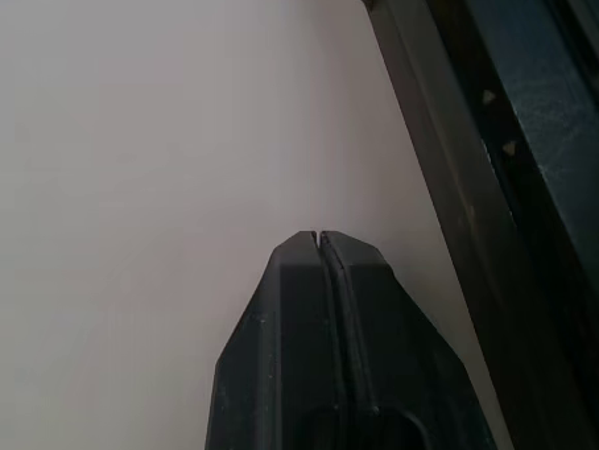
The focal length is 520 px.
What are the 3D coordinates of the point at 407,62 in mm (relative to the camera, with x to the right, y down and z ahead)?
(20, -31, 98)

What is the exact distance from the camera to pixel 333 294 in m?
0.07

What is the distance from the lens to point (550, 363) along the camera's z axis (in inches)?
2.87

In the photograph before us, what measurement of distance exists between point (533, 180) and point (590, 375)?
0.03 meters

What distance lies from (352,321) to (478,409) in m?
0.02

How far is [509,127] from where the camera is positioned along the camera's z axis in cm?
7.2

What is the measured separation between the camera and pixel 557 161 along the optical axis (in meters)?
0.07

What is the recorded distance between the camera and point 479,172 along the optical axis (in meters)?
0.08

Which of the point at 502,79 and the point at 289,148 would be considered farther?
the point at 289,148

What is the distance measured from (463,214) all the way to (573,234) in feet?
0.07

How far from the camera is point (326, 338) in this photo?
0.07 meters

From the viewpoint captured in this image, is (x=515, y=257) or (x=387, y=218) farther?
(x=387, y=218)

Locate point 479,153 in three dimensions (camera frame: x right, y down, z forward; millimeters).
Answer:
(26, -10, 77)

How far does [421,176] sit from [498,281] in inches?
1.24

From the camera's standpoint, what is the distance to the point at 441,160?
0.09 m

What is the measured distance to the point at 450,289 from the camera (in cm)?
9.8

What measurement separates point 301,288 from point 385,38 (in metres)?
0.06

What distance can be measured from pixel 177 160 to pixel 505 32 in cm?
6.8

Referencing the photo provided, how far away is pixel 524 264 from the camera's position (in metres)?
0.07

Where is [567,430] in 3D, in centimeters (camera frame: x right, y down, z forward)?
(3.6, 2.8, 7.3)
